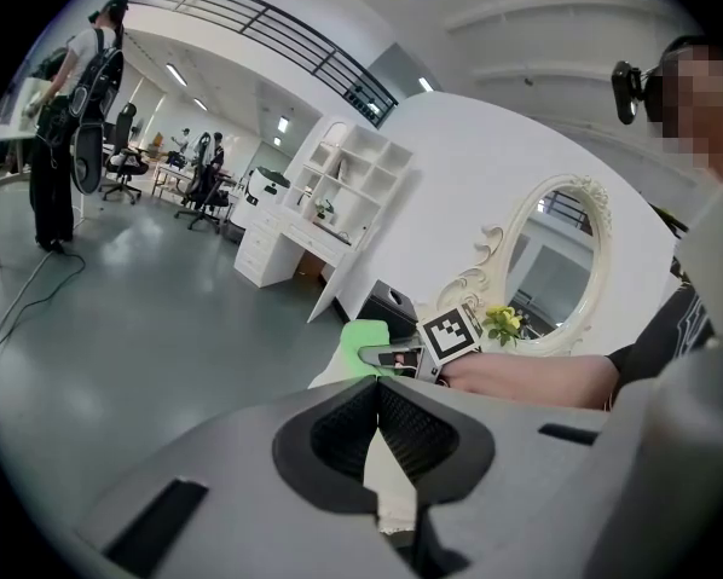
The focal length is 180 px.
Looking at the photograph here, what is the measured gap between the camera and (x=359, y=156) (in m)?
1.574

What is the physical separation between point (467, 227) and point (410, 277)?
2.095 ft

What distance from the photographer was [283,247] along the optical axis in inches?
65.30

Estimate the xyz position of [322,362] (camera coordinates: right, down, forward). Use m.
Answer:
(-0.295, 0.539, 1.295)

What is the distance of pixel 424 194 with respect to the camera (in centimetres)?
161.3

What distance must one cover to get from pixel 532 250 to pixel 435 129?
240.7 centimetres

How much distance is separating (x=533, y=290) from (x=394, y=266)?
8.722ft

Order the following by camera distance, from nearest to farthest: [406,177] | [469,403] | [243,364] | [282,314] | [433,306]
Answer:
[469,403]
[433,306]
[243,364]
[282,314]
[406,177]

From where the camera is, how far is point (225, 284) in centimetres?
140.4

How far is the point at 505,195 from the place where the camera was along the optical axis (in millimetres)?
1105

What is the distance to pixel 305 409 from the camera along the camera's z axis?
0.066 m

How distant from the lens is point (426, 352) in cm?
23.5

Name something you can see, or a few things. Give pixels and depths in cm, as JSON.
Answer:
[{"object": "green cloth", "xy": [360, 341], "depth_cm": 32.7}]

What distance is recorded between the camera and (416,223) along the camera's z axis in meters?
1.626

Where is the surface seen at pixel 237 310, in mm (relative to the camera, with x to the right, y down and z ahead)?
(-954, 159, 1264)

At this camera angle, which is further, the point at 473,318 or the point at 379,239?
the point at 379,239

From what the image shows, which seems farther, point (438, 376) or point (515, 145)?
point (515, 145)

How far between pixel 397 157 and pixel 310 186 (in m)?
0.990
